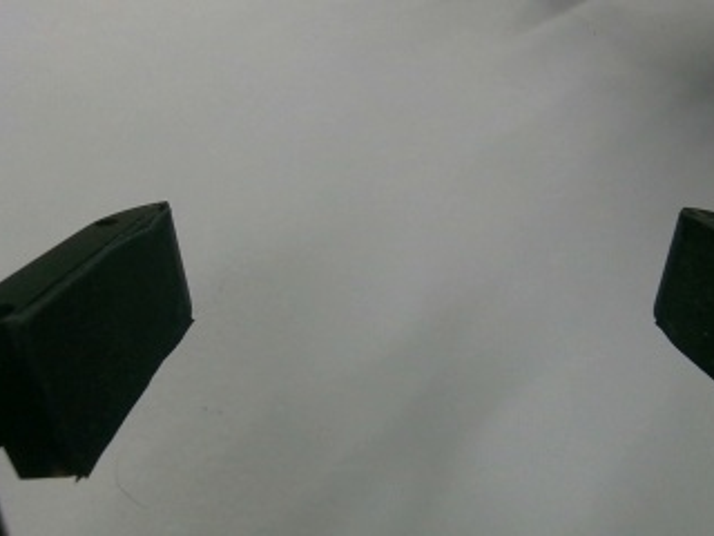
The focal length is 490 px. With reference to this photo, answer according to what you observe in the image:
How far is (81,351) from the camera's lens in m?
0.068

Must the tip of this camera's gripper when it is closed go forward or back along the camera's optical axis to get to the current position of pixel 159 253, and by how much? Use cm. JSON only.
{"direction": "back", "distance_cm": 2.3}

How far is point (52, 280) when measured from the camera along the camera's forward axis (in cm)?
6.6

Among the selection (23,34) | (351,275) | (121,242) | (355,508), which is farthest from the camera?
(23,34)

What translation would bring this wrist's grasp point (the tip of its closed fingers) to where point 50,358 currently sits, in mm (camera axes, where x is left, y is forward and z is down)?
(51, -44, 16)

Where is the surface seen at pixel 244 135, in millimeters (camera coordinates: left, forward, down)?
(59, 263, -71)

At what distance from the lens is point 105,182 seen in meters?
0.245

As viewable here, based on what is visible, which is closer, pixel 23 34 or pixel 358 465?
pixel 358 465

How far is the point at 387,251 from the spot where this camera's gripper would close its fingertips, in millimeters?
110

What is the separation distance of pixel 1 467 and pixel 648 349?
0.781 ft

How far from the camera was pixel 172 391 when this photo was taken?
7.19 inches

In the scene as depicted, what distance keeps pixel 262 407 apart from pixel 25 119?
217 millimetres

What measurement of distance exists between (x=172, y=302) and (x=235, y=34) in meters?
0.283

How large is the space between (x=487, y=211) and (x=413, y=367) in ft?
0.291

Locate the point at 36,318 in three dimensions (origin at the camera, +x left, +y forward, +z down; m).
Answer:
(0.038, 0.061, 0.006)

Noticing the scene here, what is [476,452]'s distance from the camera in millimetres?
166

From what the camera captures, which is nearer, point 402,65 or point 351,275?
point 351,275

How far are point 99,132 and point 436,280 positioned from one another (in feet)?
0.642

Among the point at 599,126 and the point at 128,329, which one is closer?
the point at 128,329

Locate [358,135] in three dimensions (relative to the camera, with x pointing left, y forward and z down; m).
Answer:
(-0.001, 0.261, -0.071)

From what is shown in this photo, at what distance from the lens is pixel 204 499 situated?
0.161 meters

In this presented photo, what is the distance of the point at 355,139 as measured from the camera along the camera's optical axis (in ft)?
0.849

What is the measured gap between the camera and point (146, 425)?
0.176 meters

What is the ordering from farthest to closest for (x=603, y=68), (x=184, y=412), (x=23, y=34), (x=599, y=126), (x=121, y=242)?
(x=23, y=34) > (x=603, y=68) > (x=599, y=126) > (x=184, y=412) > (x=121, y=242)

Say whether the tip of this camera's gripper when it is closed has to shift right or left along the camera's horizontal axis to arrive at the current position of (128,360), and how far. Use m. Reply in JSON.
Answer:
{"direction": "left", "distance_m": 0.048}

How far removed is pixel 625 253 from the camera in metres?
0.213

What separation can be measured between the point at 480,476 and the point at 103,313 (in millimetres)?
135
